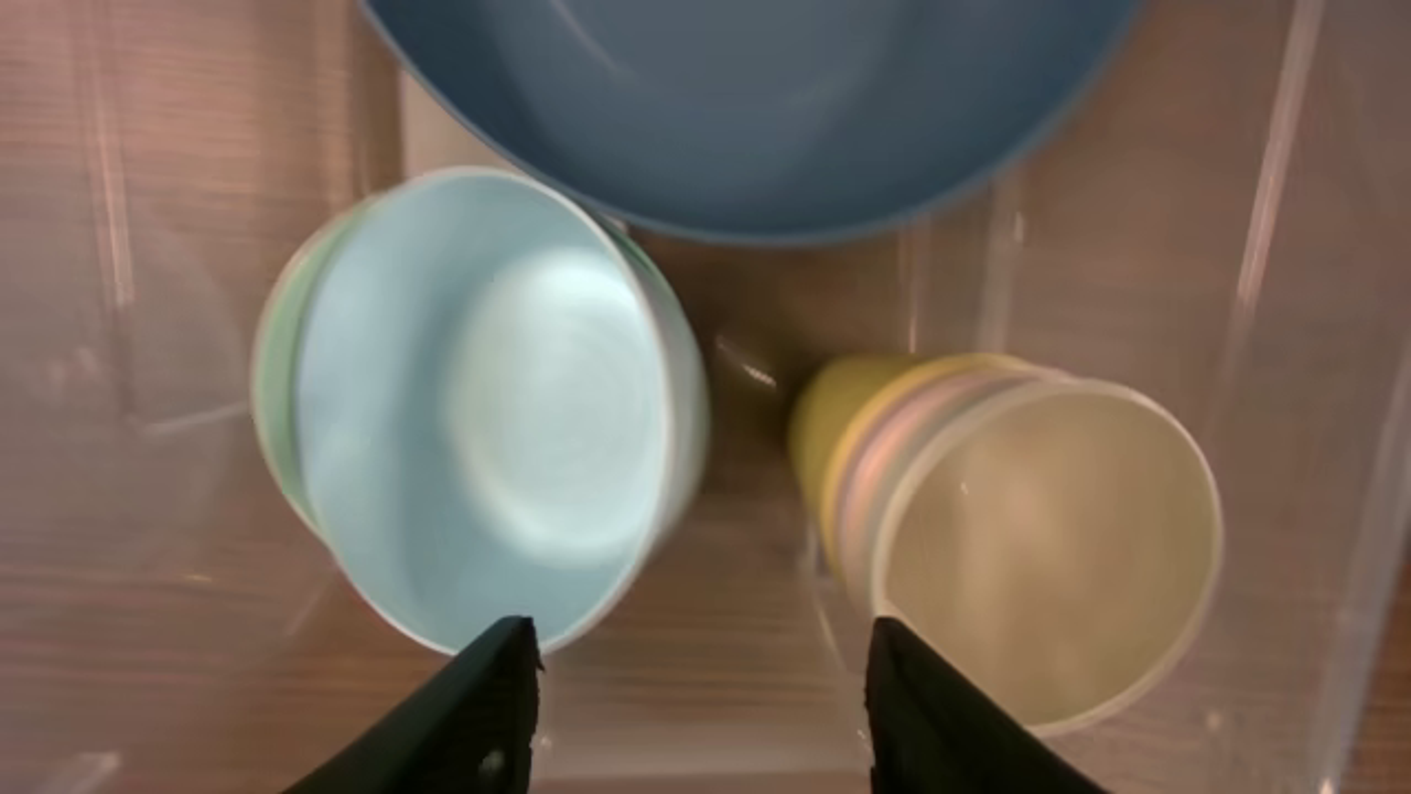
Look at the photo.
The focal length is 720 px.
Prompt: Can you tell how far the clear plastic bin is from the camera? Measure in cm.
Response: around 27.3 cm

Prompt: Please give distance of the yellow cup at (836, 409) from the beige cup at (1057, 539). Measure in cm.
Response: around 6.7 cm

